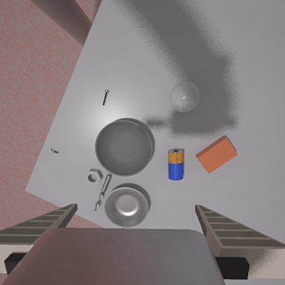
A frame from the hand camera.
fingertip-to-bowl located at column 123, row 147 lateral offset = Left 0.052 meters.
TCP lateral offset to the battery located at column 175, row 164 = Right 0.061 meters.
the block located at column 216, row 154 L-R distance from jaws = Right 0.146 meters.
